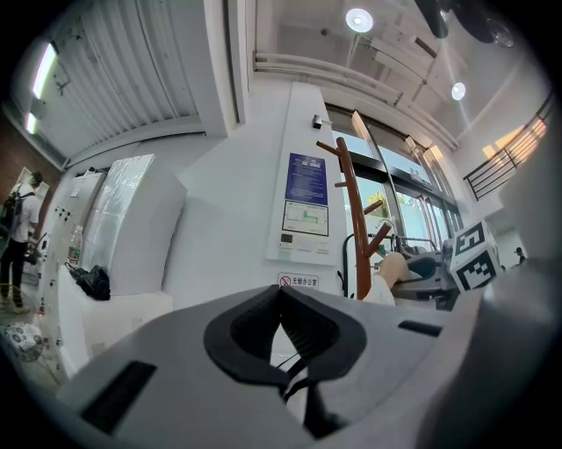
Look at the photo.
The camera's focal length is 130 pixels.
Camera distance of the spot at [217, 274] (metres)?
0.685 m.
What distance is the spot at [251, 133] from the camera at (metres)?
1.117 m.
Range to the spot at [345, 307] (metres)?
0.069 m.
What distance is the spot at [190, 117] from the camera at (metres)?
1.011 m.
